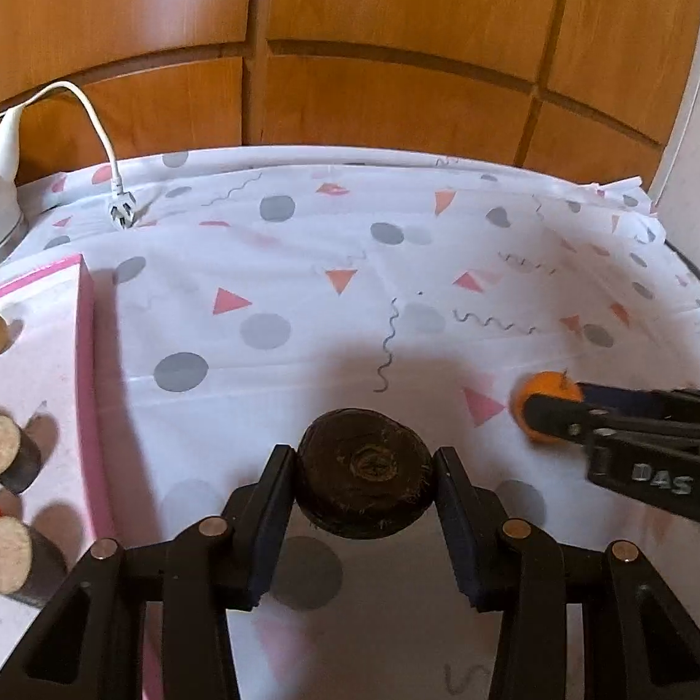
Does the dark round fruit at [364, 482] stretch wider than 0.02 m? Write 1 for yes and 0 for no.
1
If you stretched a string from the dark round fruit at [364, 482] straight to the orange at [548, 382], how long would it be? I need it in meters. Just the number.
0.129
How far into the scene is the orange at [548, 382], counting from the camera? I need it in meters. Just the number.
0.183
